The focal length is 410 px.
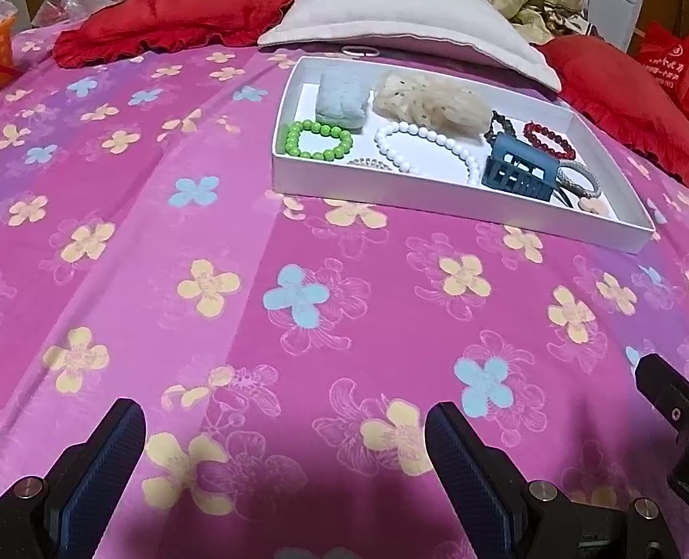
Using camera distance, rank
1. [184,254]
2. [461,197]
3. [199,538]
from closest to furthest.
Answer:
[199,538] < [184,254] < [461,197]

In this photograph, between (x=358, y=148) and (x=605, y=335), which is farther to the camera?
(x=358, y=148)

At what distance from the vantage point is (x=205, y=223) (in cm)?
25.8

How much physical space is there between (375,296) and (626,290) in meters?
0.219

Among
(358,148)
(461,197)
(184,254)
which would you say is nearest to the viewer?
(184,254)

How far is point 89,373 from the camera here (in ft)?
0.589

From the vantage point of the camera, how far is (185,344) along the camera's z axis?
0.658ft

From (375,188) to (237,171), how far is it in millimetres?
105

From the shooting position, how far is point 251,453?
171 millimetres

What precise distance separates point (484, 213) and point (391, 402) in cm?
16.5

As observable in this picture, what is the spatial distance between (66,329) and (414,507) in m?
0.208

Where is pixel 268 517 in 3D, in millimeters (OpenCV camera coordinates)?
(-30, 104, 153)

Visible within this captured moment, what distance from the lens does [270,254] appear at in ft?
0.811

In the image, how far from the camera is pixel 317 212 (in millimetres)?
276

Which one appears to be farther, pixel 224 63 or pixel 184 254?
pixel 224 63

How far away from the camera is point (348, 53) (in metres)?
0.489

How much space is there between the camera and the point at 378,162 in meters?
0.312

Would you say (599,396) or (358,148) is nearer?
(599,396)

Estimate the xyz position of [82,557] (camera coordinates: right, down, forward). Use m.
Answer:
(-0.051, 0.056, 0.055)

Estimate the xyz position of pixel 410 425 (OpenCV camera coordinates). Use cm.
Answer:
(3.4, 7.1, 19.0)

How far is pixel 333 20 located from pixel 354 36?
1.43 inches

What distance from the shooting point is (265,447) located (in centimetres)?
17.4

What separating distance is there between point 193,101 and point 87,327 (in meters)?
0.273
